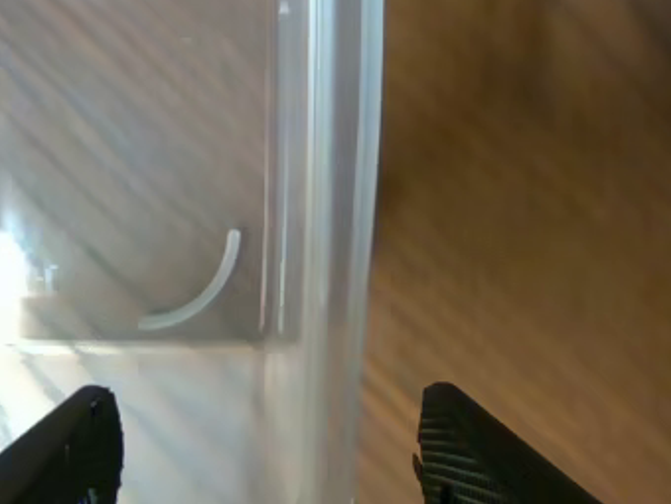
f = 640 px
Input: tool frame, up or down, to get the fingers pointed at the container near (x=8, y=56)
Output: up
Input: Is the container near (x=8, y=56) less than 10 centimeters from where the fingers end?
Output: no
